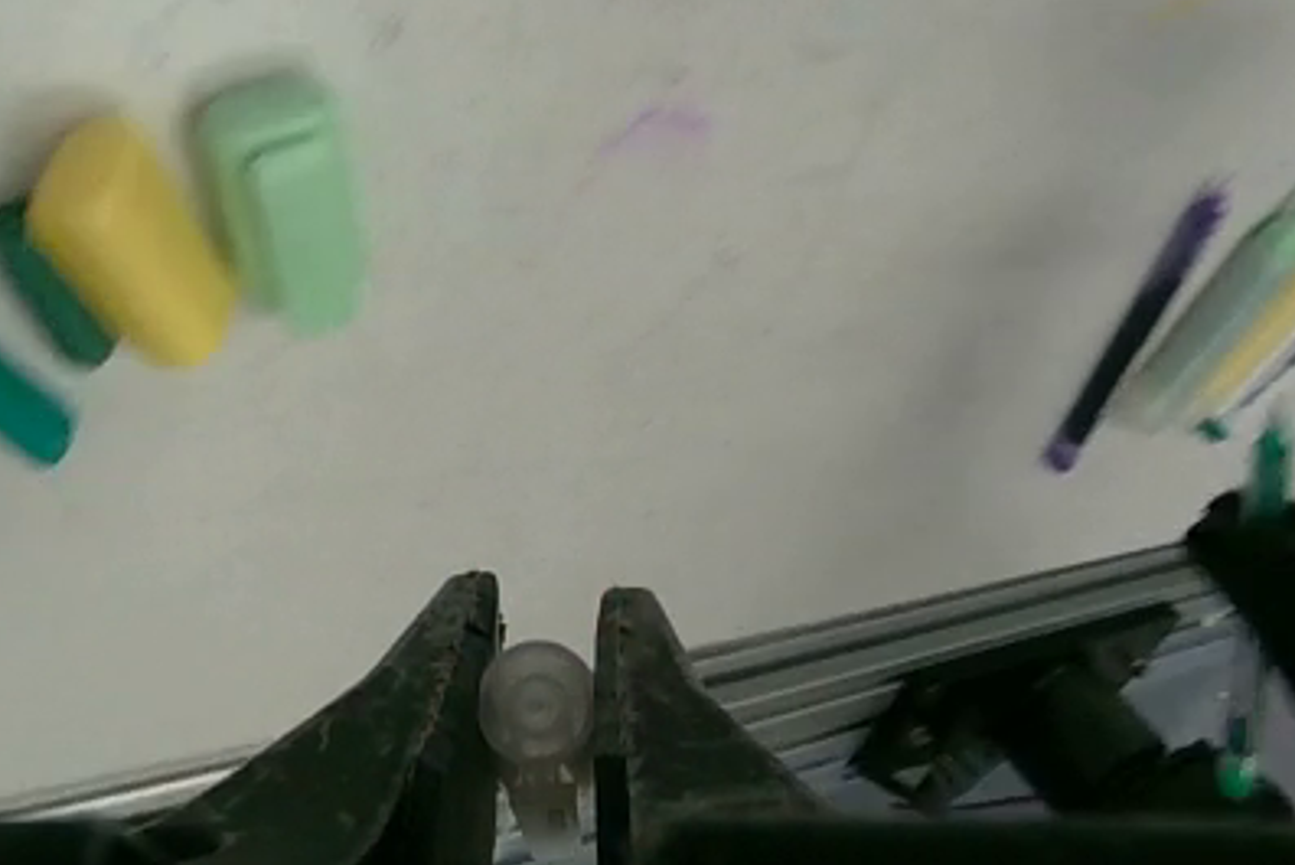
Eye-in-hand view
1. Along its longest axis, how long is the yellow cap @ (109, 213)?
0.041 meters.
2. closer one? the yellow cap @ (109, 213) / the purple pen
The yellow cap.
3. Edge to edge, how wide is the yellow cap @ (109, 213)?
0.023 meters.
